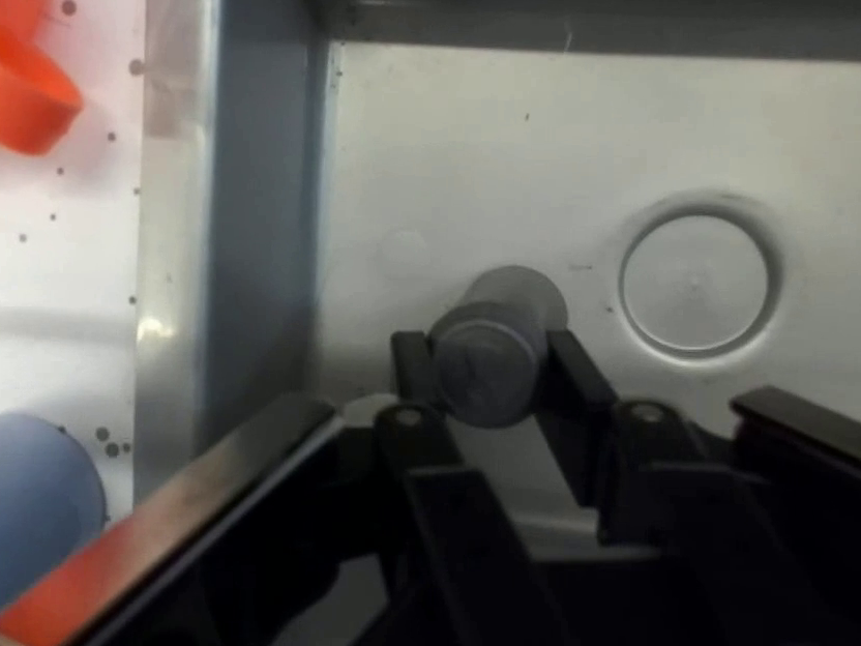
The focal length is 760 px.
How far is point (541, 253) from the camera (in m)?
0.206
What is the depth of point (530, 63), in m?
0.201
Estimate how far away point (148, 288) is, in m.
0.156
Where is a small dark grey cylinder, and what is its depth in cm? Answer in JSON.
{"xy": [486, 338], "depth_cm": 16.0}
